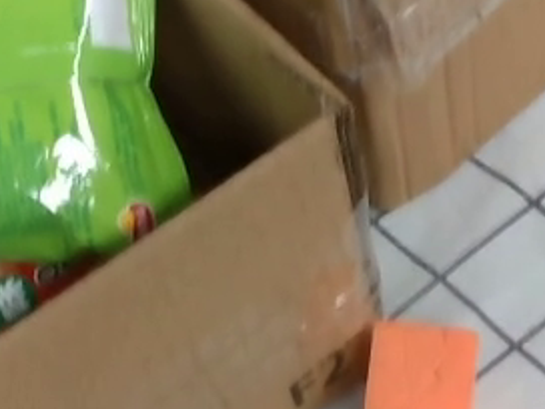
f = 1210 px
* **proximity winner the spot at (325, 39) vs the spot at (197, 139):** The spot at (325, 39)
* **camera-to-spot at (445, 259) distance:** 50.4 cm
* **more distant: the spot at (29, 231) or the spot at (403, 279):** The spot at (403, 279)
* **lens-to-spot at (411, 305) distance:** 49.5 cm
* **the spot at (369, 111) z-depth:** 43.8 cm
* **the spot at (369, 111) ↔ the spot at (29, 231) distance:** 13.4 cm
